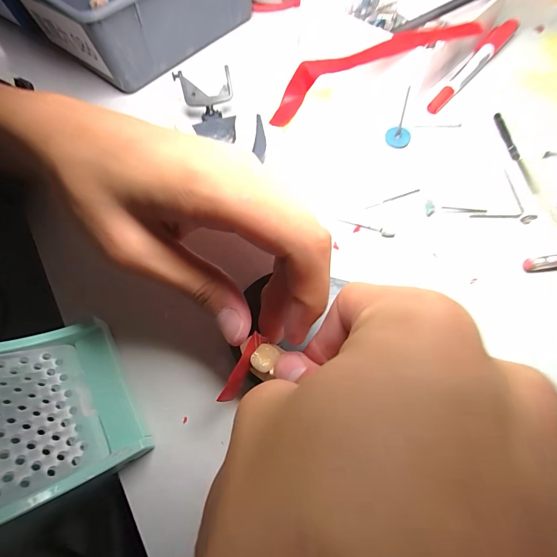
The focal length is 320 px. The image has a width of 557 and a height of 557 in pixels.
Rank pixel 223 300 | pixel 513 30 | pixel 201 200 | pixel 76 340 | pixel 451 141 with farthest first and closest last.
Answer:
pixel 513 30
pixel 451 141
pixel 76 340
pixel 223 300
pixel 201 200

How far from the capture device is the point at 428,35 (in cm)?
23.0

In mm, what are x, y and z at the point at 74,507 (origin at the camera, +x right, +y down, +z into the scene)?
(-142, 160, 221)

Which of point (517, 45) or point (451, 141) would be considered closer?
point (451, 141)

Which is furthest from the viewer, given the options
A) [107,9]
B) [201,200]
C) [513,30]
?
[513,30]

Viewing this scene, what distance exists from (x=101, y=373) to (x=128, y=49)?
0.799 feet

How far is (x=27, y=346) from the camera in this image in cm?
15.7

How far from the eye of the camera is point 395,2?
320mm

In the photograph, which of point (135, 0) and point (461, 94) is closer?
point (135, 0)

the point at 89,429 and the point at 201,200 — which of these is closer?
the point at 201,200

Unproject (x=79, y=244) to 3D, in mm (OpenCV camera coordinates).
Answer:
(-132, -22, 208)

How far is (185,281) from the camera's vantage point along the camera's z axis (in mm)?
136

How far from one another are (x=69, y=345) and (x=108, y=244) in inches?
3.19

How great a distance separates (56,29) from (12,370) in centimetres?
28.9

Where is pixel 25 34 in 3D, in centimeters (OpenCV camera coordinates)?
(-26.7, -25.8, 33.3)

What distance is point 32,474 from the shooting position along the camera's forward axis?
12.8cm

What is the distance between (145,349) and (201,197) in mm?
109

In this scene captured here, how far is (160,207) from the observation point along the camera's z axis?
12.0cm

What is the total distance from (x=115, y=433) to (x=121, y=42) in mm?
272

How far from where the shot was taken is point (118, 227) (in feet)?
0.41

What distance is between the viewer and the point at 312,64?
9.35 inches

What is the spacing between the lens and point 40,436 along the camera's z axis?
137 millimetres

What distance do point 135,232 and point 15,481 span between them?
0.11 m
